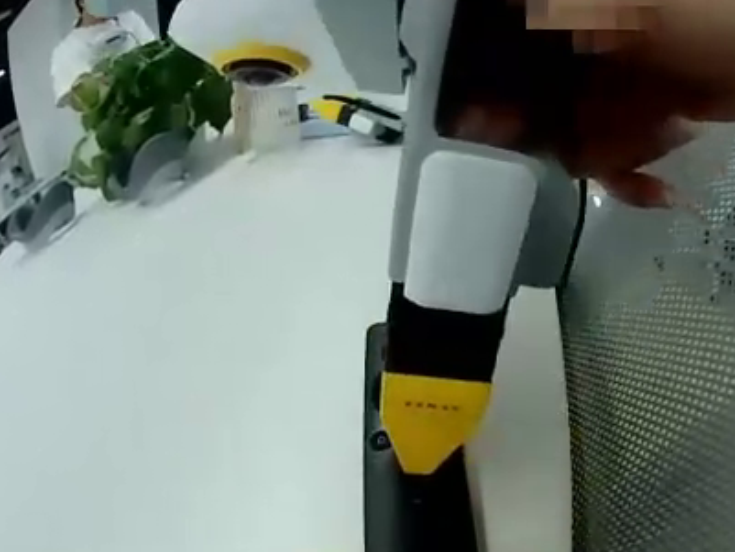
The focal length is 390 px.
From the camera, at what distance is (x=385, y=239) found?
0.28m

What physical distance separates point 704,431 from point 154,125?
0.66 metres

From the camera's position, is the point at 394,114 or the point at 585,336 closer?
the point at 585,336

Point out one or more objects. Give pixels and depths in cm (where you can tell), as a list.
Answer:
- white tabletop (134, 450): 15.7 cm
- black remote control (418, 523): 10.6 cm
- small cup (263, 101): 49.4 cm
- potted plant (142, 101)

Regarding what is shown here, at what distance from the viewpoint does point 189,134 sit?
51.5 cm

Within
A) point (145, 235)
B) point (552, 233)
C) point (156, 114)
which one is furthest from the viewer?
point (156, 114)

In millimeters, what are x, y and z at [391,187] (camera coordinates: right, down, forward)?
(21, -85, 366)

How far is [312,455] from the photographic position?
0.14 metres

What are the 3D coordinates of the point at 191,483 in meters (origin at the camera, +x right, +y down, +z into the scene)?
(-0.081, 0.083, 0.139)

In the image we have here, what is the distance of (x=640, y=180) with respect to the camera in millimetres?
97

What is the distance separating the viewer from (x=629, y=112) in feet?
0.24

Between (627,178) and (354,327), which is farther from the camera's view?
(354,327)

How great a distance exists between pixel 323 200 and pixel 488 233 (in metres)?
0.31

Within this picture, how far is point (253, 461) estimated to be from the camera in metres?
0.15

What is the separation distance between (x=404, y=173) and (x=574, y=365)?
162mm

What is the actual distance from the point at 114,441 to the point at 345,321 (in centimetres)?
14.7

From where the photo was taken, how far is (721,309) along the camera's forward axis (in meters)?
0.10

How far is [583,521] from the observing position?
0.368ft
